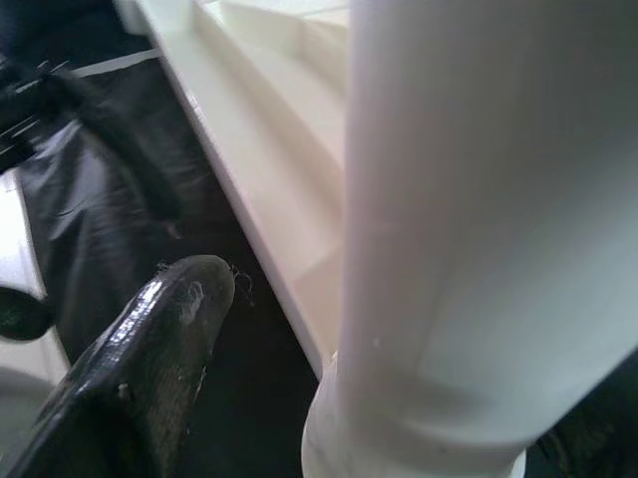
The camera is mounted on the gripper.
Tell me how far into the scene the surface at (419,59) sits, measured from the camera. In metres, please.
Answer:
~0.050 m
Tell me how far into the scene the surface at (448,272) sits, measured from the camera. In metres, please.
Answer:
~0.060 m
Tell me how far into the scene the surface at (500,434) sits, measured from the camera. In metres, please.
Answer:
~0.063 m
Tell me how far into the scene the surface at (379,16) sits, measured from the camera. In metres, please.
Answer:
~0.054 m
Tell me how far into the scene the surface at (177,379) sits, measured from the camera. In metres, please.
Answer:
~0.069 m
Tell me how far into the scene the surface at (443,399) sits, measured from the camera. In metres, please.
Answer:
~0.062 m
